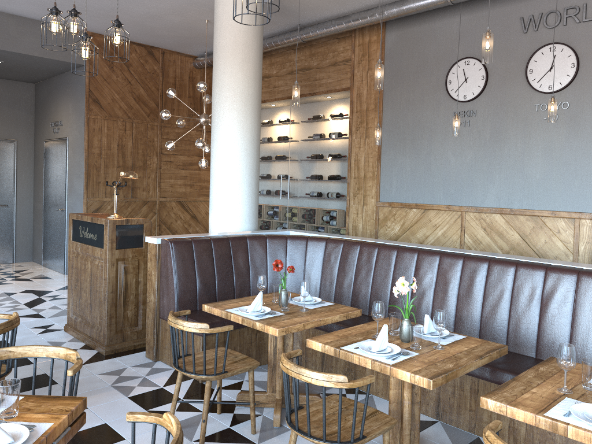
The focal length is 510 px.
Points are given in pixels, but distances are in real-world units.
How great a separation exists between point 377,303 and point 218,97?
12.0 ft

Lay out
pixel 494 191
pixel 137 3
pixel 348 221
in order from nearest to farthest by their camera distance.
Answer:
pixel 494 191
pixel 137 3
pixel 348 221

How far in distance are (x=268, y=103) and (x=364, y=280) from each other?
524 cm

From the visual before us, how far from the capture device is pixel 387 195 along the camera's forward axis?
24.1ft

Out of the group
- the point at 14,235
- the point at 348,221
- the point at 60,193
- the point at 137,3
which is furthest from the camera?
the point at 14,235

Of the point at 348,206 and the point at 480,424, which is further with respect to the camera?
the point at 348,206

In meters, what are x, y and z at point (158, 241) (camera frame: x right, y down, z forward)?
(-1.27, 0.38, 4.72)

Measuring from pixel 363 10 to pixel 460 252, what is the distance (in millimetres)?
4022

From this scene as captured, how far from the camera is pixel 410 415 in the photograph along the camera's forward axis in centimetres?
297

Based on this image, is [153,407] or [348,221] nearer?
[153,407]

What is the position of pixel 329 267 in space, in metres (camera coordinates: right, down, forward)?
(0.33, 0.68, 5.10)

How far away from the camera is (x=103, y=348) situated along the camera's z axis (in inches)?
193

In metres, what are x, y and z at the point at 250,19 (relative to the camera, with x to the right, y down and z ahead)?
(-0.53, -2.09, 5.92)

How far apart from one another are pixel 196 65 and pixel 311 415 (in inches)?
319

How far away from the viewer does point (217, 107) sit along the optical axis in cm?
599

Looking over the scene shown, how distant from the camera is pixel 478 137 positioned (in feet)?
20.9

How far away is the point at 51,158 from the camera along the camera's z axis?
9.40 meters

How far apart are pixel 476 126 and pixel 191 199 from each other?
18.1ft

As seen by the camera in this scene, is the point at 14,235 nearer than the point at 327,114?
No

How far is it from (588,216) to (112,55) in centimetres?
743

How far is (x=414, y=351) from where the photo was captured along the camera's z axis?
288 cm

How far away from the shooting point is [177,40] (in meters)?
8.71

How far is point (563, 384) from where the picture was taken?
2455 mm
